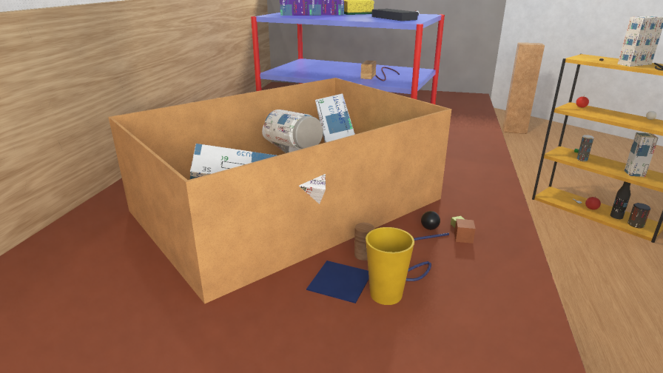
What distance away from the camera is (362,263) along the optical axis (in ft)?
2.737

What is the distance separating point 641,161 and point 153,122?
7.354 ft

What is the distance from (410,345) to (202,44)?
124.0cm

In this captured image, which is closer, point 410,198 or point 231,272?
point 231,272

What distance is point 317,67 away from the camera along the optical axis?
1545 mm

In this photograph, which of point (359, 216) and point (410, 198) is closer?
point (359, 216)

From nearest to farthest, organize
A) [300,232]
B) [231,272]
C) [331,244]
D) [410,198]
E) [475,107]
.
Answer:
[231,272], [300,232], [331,244], [410,198], [475,107]

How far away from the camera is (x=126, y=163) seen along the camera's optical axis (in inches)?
35.52

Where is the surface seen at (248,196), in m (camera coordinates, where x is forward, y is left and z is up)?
(0.714, 0.133, -0.016)

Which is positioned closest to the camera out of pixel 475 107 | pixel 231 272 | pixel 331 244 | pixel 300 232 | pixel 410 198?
pixel 231 272

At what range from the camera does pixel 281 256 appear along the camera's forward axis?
31.72 inches

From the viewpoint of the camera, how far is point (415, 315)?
2.328ft

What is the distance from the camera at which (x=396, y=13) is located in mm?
1271

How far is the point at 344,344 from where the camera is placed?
655 millimetres

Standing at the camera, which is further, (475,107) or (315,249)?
(475,107)

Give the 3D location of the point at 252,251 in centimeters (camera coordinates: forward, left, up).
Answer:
(75.9, 13.3, -11.0)

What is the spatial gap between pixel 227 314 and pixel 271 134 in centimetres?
41.0

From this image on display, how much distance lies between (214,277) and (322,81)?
684 millimetres

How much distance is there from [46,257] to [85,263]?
0.083 m

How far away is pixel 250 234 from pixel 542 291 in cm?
50.2

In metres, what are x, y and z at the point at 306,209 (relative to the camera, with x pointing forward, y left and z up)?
(0.805, 0.044, -0.040)

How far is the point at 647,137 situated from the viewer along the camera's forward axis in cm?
212.6

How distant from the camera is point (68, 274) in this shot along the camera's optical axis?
80.2 cm
